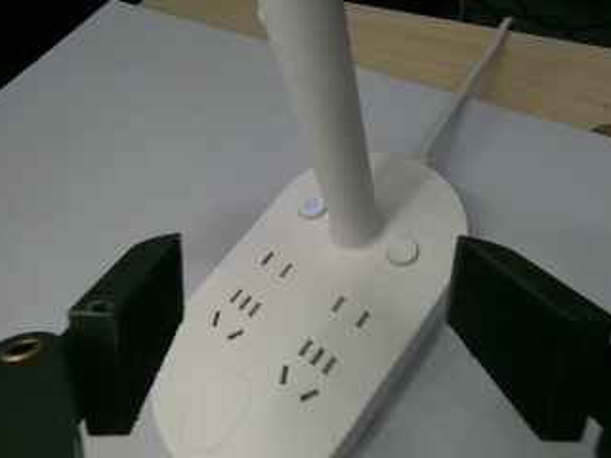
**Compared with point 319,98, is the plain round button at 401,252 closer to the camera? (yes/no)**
No.

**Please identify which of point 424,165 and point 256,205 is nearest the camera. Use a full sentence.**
Of point 256,205 and point 424,165, the one nearer the lens is point 424,165.

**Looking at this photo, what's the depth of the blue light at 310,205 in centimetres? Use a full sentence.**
Seen from the camera, the blue light at 310,205 lies at a depth of 21.6 cm.

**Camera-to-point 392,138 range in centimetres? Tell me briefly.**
By my estimate, point 392,138 is 27.0 cm from the camera.

